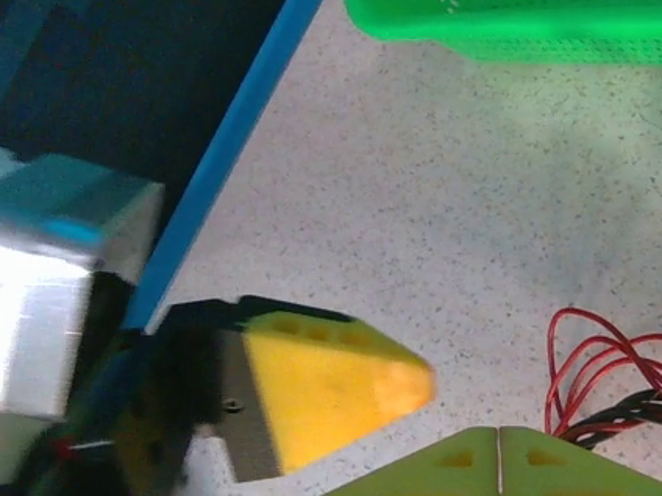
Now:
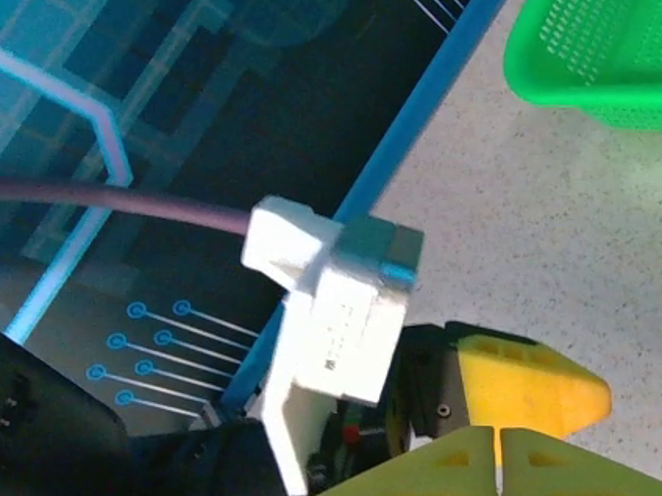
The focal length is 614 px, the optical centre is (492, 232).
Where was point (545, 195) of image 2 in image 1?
[411, 140]
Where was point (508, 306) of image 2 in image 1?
[374, 267]
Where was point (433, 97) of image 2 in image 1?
[294, 31]
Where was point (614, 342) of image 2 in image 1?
[482, 303]
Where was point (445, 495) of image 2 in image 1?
on the gripper
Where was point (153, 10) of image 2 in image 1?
out of view
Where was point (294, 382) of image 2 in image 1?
out of view
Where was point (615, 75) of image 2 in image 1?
out of view
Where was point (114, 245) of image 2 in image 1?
out of view
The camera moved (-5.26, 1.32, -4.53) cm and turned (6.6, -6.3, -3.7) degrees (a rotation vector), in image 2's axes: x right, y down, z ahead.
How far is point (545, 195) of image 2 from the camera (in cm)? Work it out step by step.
Match in image 1: (411, 140)
Lens distortion: small
With the camera's turn undone = (411, 140) rotated by (-6.6, 6.3, 3.7) degrees = (483, 209)
Parallax in x = 483 - 545 = -62 px
Pixels from centre = 483 - 492 = -9 px
Depth = (focal length * move right - pixels from centre * move ahead) / parallax = (614 * (-5.26) - (-9) * (-4.53)) / (-62) = (-3229.64 - 40.77) / (-62) = -3270.41 / (-62) = 52.7 cm
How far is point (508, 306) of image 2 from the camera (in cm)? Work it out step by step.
Match in image 1: (374, 267)
Lens distortion: small
With the camera's turn undone = (374, 267) rotated by (-6.6, 6.3, 3.7) degrees = (438, 332)
Parallax in x = 438 - 508 = -70 px
Pixels from centre = 438 - 492 = -54 px
Depth = (focal length * move right - pixels from centre * move ahead) / parallax = (614 * (-5.26) - (-54) * (-4.53)) / (-70) = (-3229.64 - 244.62) / (-70) = -3474.26 / (-70) = 49.6 cm
